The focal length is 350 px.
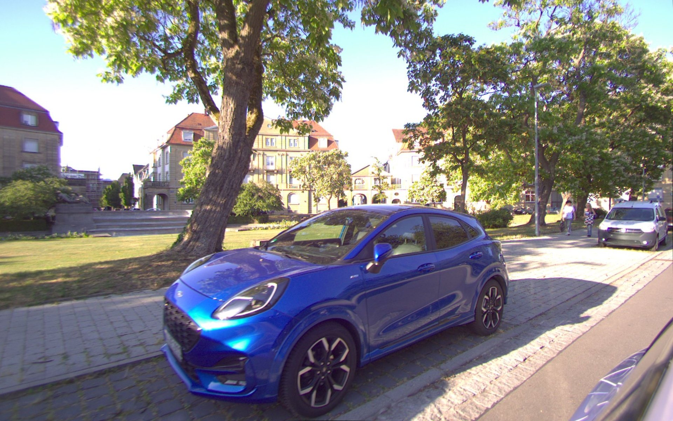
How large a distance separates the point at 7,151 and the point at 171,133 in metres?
25.3

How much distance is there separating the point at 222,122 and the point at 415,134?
13417mm

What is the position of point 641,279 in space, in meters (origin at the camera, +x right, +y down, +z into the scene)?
(6.69, 1.51, 7.53)

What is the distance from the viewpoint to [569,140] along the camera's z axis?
19038 mm

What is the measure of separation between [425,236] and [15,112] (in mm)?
75864

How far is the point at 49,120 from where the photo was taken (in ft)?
195

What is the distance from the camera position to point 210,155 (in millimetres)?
8391

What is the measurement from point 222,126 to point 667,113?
34.0 metres

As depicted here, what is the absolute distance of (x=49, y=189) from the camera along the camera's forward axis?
36.2 metres

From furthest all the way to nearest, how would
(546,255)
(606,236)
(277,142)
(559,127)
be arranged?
(277,142) > (559,127) > (606,236) > (546,255)

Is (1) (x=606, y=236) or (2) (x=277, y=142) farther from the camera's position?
(2) (x=277, y=142)

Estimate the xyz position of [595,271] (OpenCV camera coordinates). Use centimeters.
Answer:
(623, 147, 822)

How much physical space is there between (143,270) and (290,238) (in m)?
4.28

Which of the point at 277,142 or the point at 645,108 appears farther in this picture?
the point at 277,142

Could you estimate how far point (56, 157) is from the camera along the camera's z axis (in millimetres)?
59566

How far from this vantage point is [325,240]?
14.3ft

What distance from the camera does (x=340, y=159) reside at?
2346 inches

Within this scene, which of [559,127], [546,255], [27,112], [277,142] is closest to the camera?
[546,255]

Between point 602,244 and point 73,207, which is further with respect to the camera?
point 73,207

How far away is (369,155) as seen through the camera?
63.0 metres

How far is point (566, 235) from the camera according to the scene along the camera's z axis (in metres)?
16.2

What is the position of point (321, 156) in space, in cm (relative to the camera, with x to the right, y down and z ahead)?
(-186, -827, 5956)

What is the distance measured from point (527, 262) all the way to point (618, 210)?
8851mm
